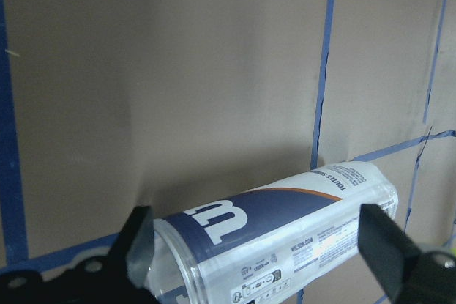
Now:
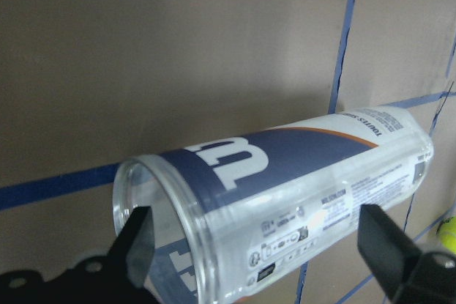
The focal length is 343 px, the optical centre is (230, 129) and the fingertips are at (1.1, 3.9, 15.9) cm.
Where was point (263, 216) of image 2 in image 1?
[243, 263]
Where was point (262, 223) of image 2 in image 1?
[242, 269]
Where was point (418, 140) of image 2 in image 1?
[380, 190]
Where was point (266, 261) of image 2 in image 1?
[247, 299]
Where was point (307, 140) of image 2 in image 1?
[280, 198]
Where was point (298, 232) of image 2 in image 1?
[272, 275]
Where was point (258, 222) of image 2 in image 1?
[239, 268]
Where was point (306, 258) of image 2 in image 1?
[284, 296]
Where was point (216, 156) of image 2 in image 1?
[207, 217]
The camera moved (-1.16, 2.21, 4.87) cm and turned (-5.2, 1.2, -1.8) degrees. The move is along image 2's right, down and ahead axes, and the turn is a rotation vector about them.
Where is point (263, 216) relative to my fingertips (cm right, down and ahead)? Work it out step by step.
Same point in image 1: (243, 263)
Lens distortion: small
Without the rotation = (243, 263) rotated by (5.2, -1.2, 1.8) degrees = (232, 228)
Parallax in x = 232 - 263 = -31 px
Pixels from centre = 232 - 230 = 2 px
Depth = (focal length * move right - pixels from centre * move ahead) / parallax = (343 * (-1.16) - 2 * 4.87) / (-31) = (-397.88 - 9.74) / (-31) = -407.62 / (-31) = 13.1 cm
Right of the camera = (x - centre x) * depth / focal length = (263 - 230) * 13.1 / 343 = 1.3 cm
Down from the camera = (y - centre y) * depth / focal length = (216 - 129) * 13.1 / 343 = 3.3 cm
Offset = (right, down, depth) - fingertips = (1.3, 3.3, 13.1) - (1.1, 3.9, 15.9) = (0.2, -0.6, -2.8) cm
If I closed now, would that point be between the fingertips? maybe
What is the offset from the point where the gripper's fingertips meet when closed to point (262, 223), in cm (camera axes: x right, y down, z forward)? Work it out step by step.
Same point in image 1: (242, 269)
Lens distortion: small
Without the rotation = (242, 269) rotated by (5.2, -1.2, 1.8) degrees = (231, 234)
Parallax in x = 231 - 262 = -31 px
Pixels from centre = 231 - 230 = 1 px
Depth = (focal length * move right - pixels from centre * move ahead) / parallax = (343 * (-1.16) - 1 * 4.87) / (-31) = (-397.88 - 4.87) / (-31) = -402.75 / (-31) = 13.0 cm
Right of the camera = (x - centre x) * depth / focal length = (262 - 230) * 13.0 / 343 = 1.2 cm
Down from the camera = (y - centre y) * depth / focal length = (223 - 129) * 13.0 / 343 = 3.6 cm
Offset = (right, down, depth) - fingertips = (1.2, 3.6, 13.0) - (1.1, 3.9, 15.9) = (0.1, -0.3, -2.9) cm
If I closed now, would that point be between the fingertips? maybe
